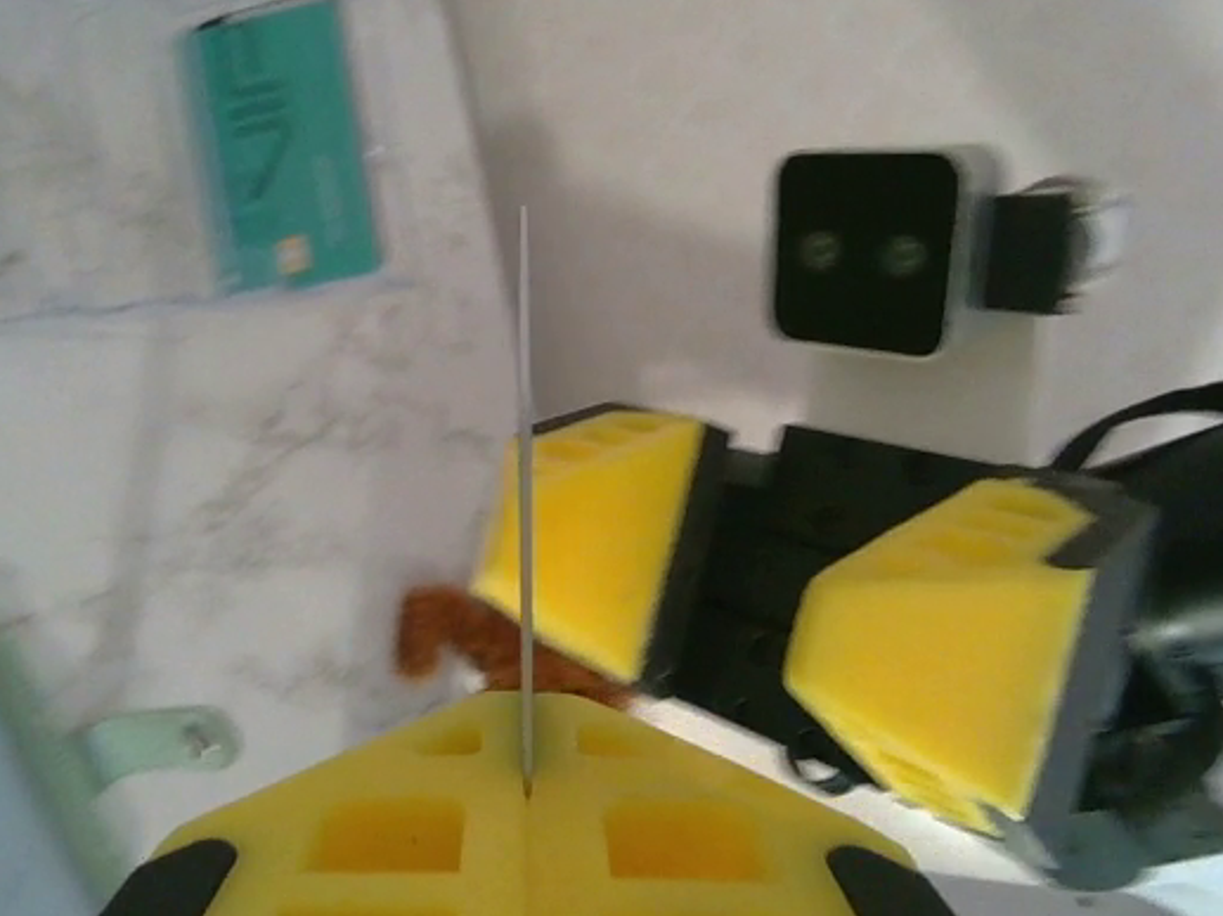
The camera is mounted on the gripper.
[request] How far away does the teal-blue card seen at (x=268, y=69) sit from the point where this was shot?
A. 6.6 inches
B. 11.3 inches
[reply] B. 11.3 inches
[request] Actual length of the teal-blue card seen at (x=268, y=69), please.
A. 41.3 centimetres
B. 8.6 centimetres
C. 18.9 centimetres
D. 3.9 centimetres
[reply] B. 8.6 centimetres
